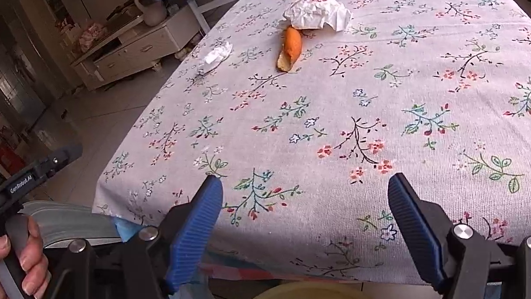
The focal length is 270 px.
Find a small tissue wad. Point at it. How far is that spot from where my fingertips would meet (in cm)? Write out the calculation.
Where the fingertips would meet: pixel (307, 185), depth ≈ 12.9 cm
Small tissue wad: pixel (216, 56), depth ≈ 34.2 cm
Ahead = object depth - fingertip depth = 34.2 - 12.9 = 21.3 cm
Right of the fingertips ≈ -12.1 cm
Down from the fingertips ≈ -11.0 cm
Straight-line distance = √(ahead² + right² + down²) = √(21.3² + (-12.1)² + (-11.0)²) = 26.9 cm
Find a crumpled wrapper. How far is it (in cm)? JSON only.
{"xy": [319, 13], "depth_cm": 30.2}
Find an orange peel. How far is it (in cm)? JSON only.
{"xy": [290, 48], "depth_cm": 28.7}
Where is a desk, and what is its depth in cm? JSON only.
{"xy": [393, 102], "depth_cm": 19.8}
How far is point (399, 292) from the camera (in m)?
0.427
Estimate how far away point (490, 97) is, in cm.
16.2
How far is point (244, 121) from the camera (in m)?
0.243
